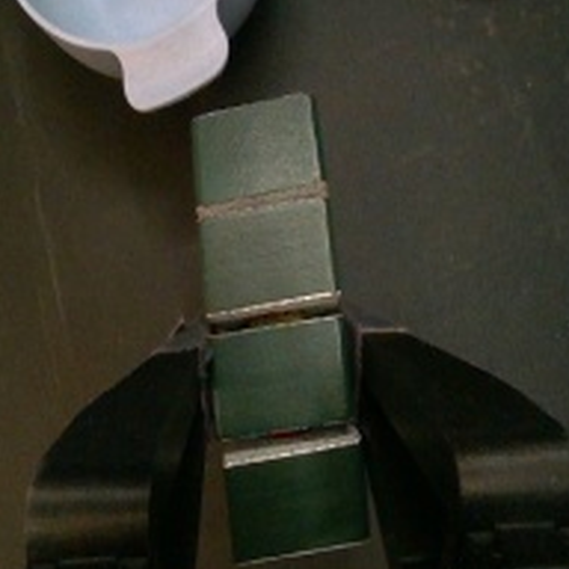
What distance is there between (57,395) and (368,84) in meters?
0.169

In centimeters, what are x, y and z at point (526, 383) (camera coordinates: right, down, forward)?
(9.0, 2.8, 17.9)

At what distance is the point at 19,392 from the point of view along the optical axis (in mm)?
203

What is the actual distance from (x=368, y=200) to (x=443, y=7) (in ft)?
0.232

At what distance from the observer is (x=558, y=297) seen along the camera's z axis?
181mm

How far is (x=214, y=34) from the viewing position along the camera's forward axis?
0.507 ft

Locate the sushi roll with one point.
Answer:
(274, 312)

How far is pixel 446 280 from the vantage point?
18.7cm

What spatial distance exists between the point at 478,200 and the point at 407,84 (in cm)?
4.6

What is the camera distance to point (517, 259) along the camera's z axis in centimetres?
18.5

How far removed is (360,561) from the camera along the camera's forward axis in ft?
0.588

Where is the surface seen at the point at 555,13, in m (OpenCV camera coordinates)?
(0.110, -0.083, 0.194)

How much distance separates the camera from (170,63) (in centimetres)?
15.6

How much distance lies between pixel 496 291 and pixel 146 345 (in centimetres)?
14.3

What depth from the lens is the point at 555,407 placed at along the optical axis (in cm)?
17.8
